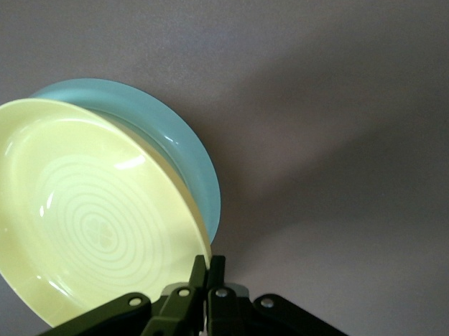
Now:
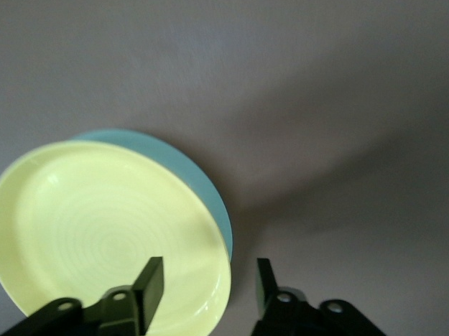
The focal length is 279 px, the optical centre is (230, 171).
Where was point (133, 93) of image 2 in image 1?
[103, 29]
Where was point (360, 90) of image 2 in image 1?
[358, 20]
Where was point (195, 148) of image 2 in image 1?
[175, 92]
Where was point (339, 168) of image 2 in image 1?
[333, 111]
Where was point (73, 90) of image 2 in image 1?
[32, 26]
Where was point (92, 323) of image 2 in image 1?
on the gripper
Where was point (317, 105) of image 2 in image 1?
[309, 39]
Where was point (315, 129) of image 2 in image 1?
[307, 67]
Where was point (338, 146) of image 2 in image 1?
[332, 86]
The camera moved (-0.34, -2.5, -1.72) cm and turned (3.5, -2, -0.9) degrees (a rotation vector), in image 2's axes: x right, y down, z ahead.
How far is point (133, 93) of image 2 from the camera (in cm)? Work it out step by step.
In image 1: (103, 29)
Lens distortion: small
Corrected for the turn = (103, 29) rotated by (-3.5, 2, 0.9) degrees = (120, 50)
Disparity in y = 50 - 93 = -43 px
Pixels from centre = 50 - 171 = -121 px
Depth = (focal length * move down - pixels from centre * move ahead) / disparity = (279 * (-2.5) - (-121) * (-1.72)) / (-43) = (-697.5 - 208.12) / (-43) = -905.62 / (-43) = 21.1 cm
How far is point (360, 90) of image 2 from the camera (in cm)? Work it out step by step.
In image 1: (358, 20)
Lens distortion: small
Corrected for the turn = (358, 20) rotated by (-3.5, 2, 0.9) degrees = (368, 41)
Disparity in y = 41 - 90 = -49 px
Pixels from centre = 41 - 171 = -130 px
Depth = (focal length * move down - pixels from centre * move ahead) / disparity = (279 * (-2.5) - (-130) * (-1.72)) / (-49) = (-697.5 - 223.6) / (-49) = -921.1 / (-49) = 18.8 cm
